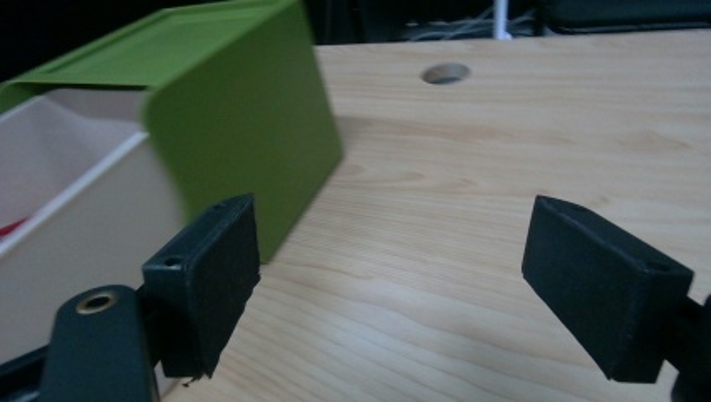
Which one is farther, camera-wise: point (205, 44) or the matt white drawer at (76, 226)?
point (205, 44)
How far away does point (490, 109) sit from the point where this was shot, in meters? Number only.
0.319
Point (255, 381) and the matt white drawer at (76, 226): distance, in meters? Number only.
0.110
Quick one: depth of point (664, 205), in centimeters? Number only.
21.0
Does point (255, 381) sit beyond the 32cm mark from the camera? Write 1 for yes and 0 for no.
0
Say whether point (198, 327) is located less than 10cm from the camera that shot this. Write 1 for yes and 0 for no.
1
